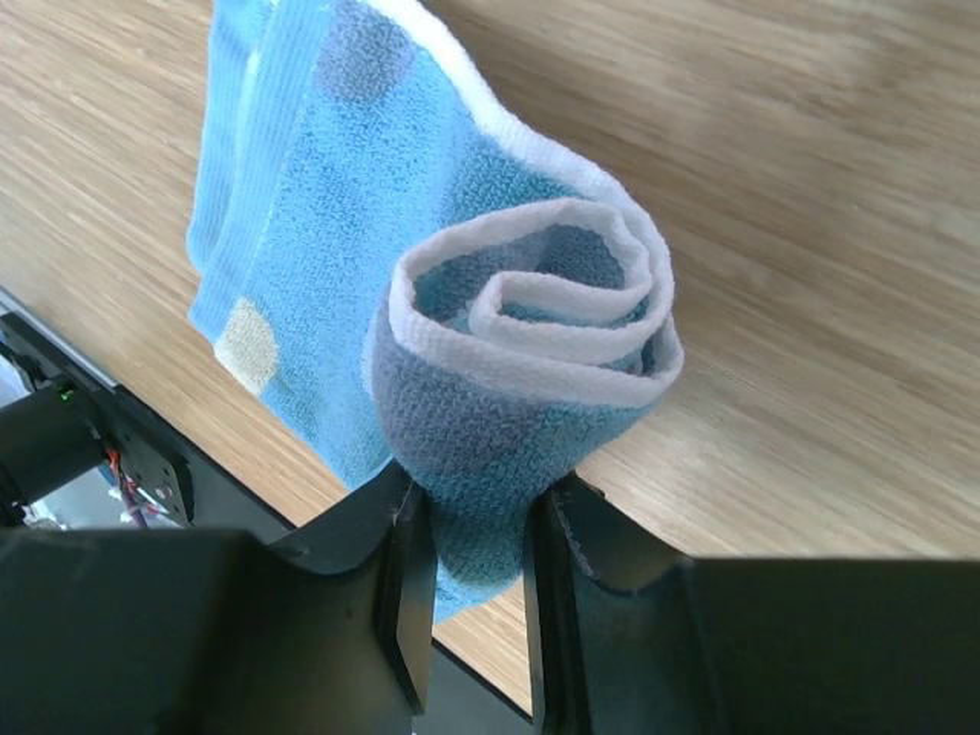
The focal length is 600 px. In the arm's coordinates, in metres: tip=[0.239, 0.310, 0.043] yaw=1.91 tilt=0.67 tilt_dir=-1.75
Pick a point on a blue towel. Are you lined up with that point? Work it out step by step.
Blue towel: at (434, 287)
Going straight down, the gripper lands at: (542, 384)
Offset right in the picture ≈ 0.008 m (measured parallel to the ground, though from here the point appears left of the landing spot)
Offset up in the picture ≈ 0.052 m
Picture right, in the arm's axes = (cos(yaw), sin(yaw)) = (cos(1.91), sin(1.91)) = (-0.333, 0.943)
Picture up, in the arm's axes = (-sin(yaw), cos(yaw)) = (-0.943, -0.333)
Move = offset right × picture right + offset up × picture up = 0.008 × (-0.333, 0.943) + 0.052 × (-0.943, -0.333) = (-0.052, -0.010) m
Goal = tip + move = (0.239, 0.310) + (-0.052, -0.010) = (0.187, 0.300) m
Length of the move = √((-0.052)² + (-0.010)²) = 0.053 m
Lined up (within 0.02 m)? 0.053 ≥ 0.02, so no
